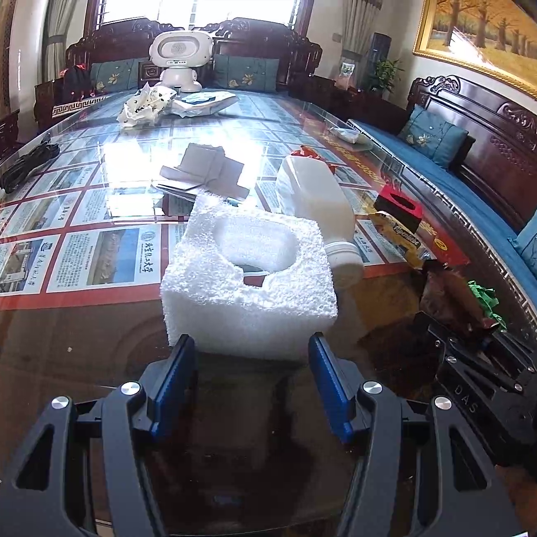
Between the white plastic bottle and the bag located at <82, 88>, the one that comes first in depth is the white plastic bottle.
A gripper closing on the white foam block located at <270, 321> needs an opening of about 3.2 inches.
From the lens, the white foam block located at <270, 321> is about 4.6 inches away.
